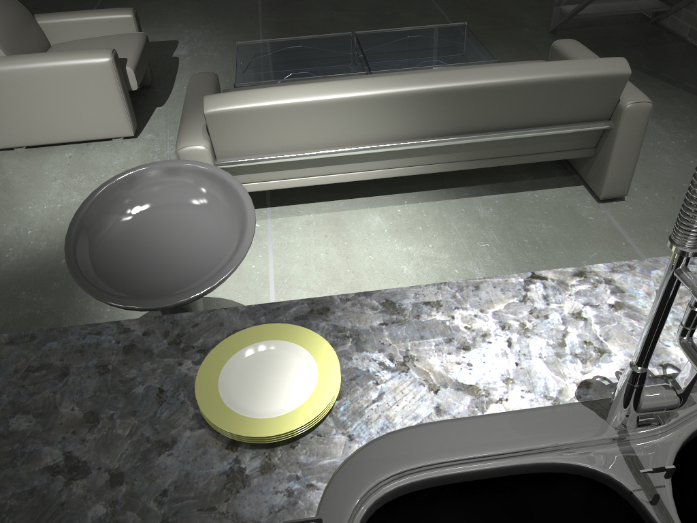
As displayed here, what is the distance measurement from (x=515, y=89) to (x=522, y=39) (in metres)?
2.57

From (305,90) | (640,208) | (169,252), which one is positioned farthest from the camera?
(640,208)

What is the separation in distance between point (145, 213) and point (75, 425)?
2.62 feet

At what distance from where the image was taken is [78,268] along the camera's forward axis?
139cm

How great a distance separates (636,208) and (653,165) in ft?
1.50

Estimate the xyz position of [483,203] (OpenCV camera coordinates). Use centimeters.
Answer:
(68, -29, 302)

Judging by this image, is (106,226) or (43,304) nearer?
(106,226)

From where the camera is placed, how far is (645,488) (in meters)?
0.78

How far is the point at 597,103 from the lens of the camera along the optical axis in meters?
2.66

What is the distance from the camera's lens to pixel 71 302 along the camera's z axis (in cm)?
258

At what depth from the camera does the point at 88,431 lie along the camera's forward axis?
0.87m

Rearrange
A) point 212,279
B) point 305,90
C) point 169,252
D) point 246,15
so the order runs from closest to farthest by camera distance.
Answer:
1. point 212,279
2. point 169,252
3. point 305,90
4. point 246,15

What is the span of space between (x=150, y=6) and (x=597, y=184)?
483cm

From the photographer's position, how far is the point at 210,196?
1.58 m

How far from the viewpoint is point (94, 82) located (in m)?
3.44

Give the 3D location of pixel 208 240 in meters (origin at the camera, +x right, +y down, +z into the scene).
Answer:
(-0.35, -0.05, 1.52)

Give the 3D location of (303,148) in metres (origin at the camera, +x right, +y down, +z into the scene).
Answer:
(-0.20, -0.50, 2.65)

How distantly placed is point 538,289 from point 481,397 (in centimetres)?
27

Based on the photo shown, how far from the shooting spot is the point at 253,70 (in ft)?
12.6

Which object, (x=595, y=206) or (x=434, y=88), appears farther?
(x=595, y=206)

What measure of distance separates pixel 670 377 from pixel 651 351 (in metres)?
0.20

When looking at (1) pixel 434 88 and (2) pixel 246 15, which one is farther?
(2) pixel 246 15

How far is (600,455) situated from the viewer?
2.70 feet
